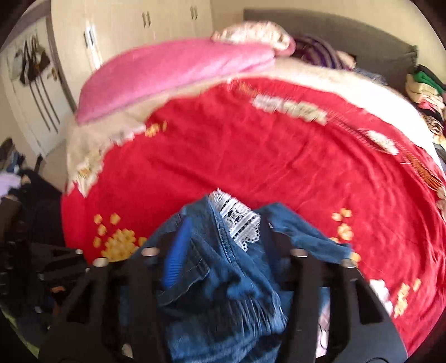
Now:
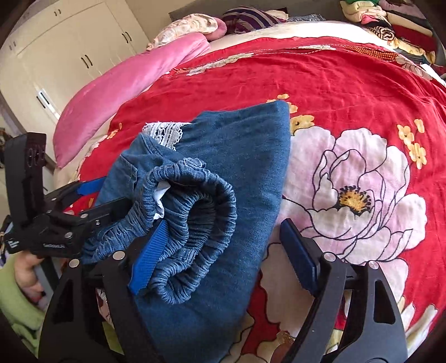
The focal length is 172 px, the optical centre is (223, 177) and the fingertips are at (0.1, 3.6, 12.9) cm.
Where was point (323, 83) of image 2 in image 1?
[378, 207]
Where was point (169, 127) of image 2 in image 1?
[246, 217]
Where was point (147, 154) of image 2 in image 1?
[223, 259]
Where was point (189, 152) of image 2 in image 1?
[260, 260]
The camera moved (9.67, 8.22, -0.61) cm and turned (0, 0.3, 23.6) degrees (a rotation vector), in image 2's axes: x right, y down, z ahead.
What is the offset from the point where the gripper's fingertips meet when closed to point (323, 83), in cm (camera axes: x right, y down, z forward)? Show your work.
Same point in image 1: (378, 207)
Lens distortion: too large to triangulate
Depth by eye ≈ 18.9 cm
Right of the camera ≈ 14.5 cm
Down from the camera ≈ -13.7 cm
Offset = (right, down, depth) − fingertips = (14.5, -13.7, 18.9) − (0.1, 3.6, 12.9) = (14.4, -17.3, 6.0) cm
Is that point where the fingertips would close? no
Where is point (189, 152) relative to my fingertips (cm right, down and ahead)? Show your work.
Same point in image 1: (260, 260)
Lens distortion: too large to triangulate
Depth by eye ≈ 15.5 cm
Right of the camera = (x − centre x) × depth / focal length = (189 − 223) × 15.5 / 172 = -3.1 cm
Down from the camera = (y − centre y) × depth / focal length = (152 − 177) × 15.5 / 172 = -2.3 cm
Offset = (right, down, depth) − fingertips = (-3.1, -2.3, 15.5) − (0.1, 3.6, 12.9) = (-3.2, -5.9, 2.6) cm
Is that point where the fingertips would close? no
